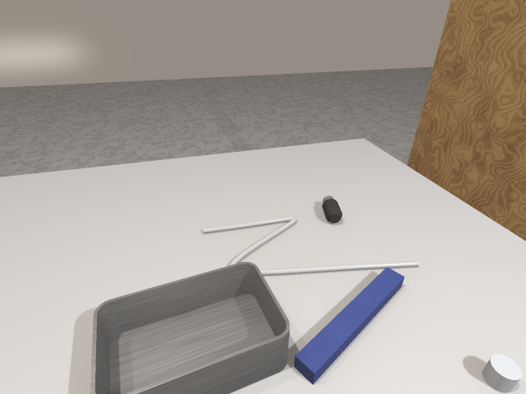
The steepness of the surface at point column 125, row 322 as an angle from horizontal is 90°.
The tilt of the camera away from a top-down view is 59°.
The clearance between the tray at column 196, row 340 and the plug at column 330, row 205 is 14.0 cm.
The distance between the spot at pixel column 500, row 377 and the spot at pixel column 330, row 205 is 22.0 cm.
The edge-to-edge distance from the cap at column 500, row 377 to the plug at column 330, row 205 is 19.0 cm.
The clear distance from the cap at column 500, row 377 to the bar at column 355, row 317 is 7.8 cm.
